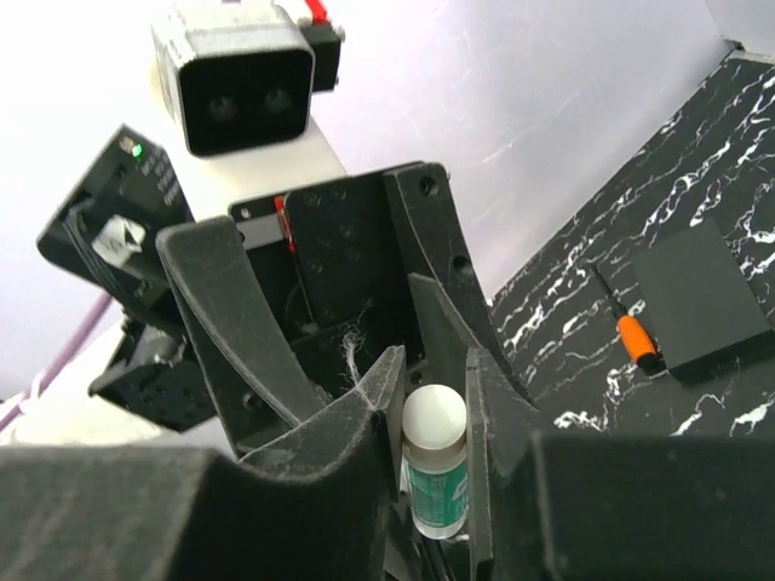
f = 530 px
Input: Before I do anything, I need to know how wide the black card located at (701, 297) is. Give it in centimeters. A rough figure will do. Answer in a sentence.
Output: The real-world width of the black card located at (701, 297) is close to 10 cm.
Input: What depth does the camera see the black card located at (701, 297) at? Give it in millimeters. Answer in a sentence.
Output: The z-distance from the camera to the black card located at (701, 297) is 529 mm.
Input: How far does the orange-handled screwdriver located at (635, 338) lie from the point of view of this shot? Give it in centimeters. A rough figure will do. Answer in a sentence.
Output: The estimated depth of the orange-handled screwdriver located at (635, 338) from the camera is 56 cm.
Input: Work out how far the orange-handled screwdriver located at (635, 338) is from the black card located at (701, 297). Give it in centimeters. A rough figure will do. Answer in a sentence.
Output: Going straight from the orange-handled screwdriver located at (635, 338) to the black card located at (701, 297) covers 8 cm.
